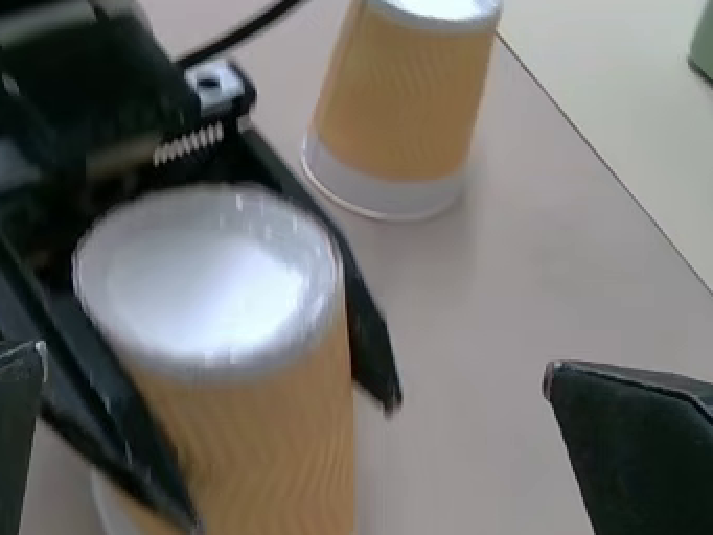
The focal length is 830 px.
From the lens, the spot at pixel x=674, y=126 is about 44.2 cm away.
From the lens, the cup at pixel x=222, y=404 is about 16.1 cm away.
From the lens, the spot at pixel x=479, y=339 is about 30.5 cm away.
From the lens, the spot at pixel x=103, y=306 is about 15.9 cm away.
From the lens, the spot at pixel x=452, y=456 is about 26.1 cm away.
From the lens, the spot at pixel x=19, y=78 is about 17.2 cm away.
